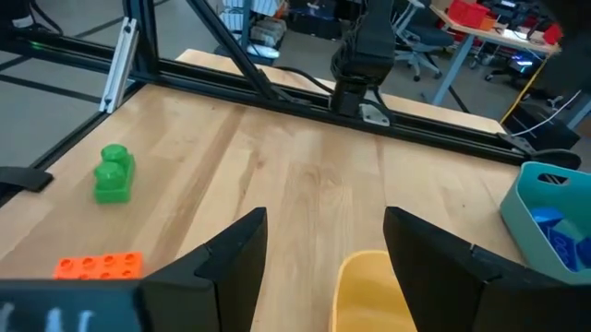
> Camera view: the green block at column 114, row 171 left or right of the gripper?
left
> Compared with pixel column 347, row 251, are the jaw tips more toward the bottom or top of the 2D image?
top
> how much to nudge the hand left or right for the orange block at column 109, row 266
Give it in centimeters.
16.8 to the left
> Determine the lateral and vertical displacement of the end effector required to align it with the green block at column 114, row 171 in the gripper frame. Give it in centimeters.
20.0 to the left and 5.6 down
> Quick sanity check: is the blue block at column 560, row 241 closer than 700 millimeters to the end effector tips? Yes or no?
yes
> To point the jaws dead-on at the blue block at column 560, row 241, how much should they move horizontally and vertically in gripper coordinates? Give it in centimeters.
32.4 to the right and 16.3 down
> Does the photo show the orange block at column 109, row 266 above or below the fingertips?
below
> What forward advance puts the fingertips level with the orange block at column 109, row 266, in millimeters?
106
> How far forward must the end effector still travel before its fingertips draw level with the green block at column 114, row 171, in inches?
7.4
